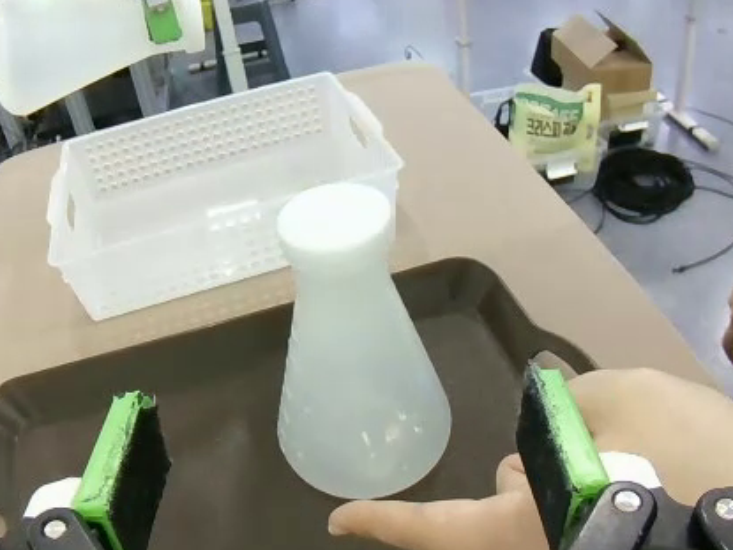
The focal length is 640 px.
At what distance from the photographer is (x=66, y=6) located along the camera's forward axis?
0.40 meters

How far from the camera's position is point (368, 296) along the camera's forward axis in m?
0.28

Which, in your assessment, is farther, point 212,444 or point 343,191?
point 212,444

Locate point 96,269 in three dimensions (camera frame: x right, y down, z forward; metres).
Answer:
(-0.204, -0.003, 0.454)

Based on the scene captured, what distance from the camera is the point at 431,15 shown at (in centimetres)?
352.9

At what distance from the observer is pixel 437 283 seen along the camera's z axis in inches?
18.23

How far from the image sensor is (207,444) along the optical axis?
39.4 cm

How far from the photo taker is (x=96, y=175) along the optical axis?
23.75 inches

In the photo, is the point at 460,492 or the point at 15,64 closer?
the point at 460,492

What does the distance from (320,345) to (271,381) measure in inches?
5.86

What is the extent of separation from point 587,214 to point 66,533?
6.634 feet

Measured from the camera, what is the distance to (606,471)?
0.10 m

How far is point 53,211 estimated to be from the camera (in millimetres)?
489

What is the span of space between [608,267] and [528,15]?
333.8cm

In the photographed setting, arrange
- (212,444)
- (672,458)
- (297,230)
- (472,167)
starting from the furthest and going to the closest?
1. (472,167)
2. (212,444)
3. (297,230)
4. (672,458)

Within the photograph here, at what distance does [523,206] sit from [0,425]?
1.525 feet

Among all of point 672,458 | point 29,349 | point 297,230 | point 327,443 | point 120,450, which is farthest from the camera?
point 29,349

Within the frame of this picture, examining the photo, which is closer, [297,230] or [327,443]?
[297,230]

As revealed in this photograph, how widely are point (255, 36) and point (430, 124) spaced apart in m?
2.24

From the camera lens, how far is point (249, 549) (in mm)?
338

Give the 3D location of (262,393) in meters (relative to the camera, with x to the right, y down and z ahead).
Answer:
(-0.070, 0.080, 0.423)

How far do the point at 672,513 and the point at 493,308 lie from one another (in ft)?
1.19

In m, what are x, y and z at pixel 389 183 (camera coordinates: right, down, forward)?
(0.018, -0.072, 0.498)
